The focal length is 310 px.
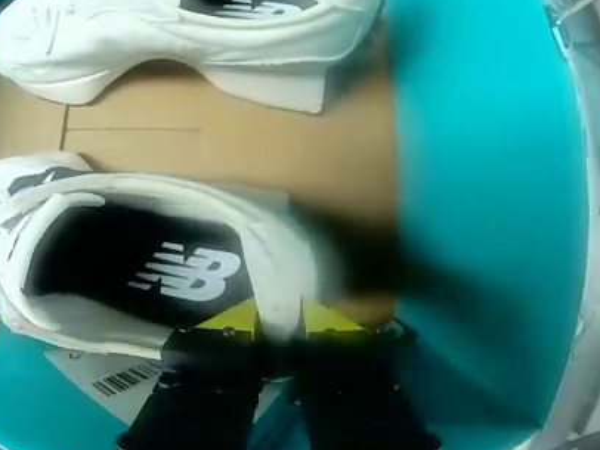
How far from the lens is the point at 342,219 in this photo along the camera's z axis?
212 mm

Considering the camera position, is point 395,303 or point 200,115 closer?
point 200,115

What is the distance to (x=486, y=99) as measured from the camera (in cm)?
11.4

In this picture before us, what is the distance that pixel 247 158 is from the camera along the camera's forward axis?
0.20m

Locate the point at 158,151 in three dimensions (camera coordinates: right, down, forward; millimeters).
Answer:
(-96, -48, 192)

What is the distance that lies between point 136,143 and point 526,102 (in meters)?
0.23

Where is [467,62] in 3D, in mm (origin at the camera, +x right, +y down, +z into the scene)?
(84, -77, 122)

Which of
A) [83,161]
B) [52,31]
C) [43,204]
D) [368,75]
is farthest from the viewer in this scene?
[368,75]

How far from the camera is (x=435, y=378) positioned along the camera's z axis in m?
0.14

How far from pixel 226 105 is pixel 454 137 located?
5.72 inches

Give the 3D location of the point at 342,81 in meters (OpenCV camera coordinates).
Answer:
(0.031, -0.101, 0.205)

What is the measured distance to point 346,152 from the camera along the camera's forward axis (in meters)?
0.21

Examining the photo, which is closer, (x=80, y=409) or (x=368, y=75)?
(x=80, y=409)

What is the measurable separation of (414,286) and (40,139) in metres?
0.30

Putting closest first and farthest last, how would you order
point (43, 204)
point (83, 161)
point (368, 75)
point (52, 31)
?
point (43, 204) → point (52, 31) → point (83, 161) → point (368, 75)

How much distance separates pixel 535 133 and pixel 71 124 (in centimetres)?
27.9

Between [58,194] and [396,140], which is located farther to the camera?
[396,140]

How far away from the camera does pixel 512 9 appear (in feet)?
0.28

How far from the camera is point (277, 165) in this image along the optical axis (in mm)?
204

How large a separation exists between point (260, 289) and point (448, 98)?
134mm

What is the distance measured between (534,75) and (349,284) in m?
0.17

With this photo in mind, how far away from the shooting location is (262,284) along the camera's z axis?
109 millimetres

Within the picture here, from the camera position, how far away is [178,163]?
0.20 metres
